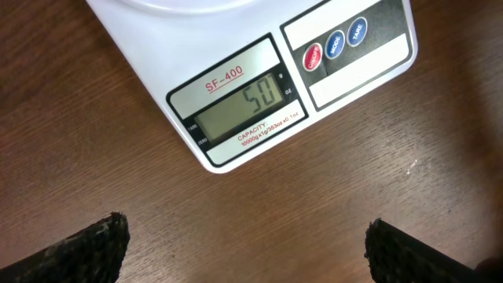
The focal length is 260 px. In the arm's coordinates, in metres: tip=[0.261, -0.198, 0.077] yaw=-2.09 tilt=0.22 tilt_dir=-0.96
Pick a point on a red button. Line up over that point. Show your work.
Red button: at (313, 54)
Where the gripper would land: (239, 165)
Error right in the image ≈ 0.042 m
Error up in the image ≈ 0.069 m
Image right, in the arm's axes = (cos(yaw), sin(yaw)) = (cos(-2.09), sin(-2.09)) = (-0.496, -0.868)
Image up, in the arm's axes = (-sin(yaw), cos(yaw)) = (0.868, -0.496)
Move = error right × image right + error up × image up = 0.042 × (-0.496, -0.868) + 0.069 × (0.868, -0.496) = (0.039, -0.071) m
Goal = tip + move = (0.261, -0.198) + (0.039, -0.071) = (0.300, -0.269) m
Distance to move = √(0.039² + (-0.071)²) = 0.081 m
Lined up already (within 0.02 m)? 0.081 ≥ 0.02, so no
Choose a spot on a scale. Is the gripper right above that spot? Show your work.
Scale: at (250, 66)
Where the gripper would land: (239, 165)
Error right in the image ≈ 0.006 m
Error up in the image ≈ 0.061 m
Image right, in the arm's axes = (cos(yaw), sin(yaw)) = (cos(-2.09), sin(-2.09)) = (-0.496, -0.868)
Image up, in the arm's axes = (-sin(yaw), cos(yaw)) = (0.868, -0.496)
Move = error right × image right + error up × image up = 0.006 × (-0.496, -0.868) + 0.061 × (0.868, -0.496) = (0.050, -0.035) m
Goal = tip + move = (0.261, -0.198) + (0.050, -0.035) = (0.311, -0.233) m
Distance to move = √(0.050² + (-0.035)²) = 0.061 m
Lined up (within 0.02 m)? 0.061 ≥ 0.02, so no
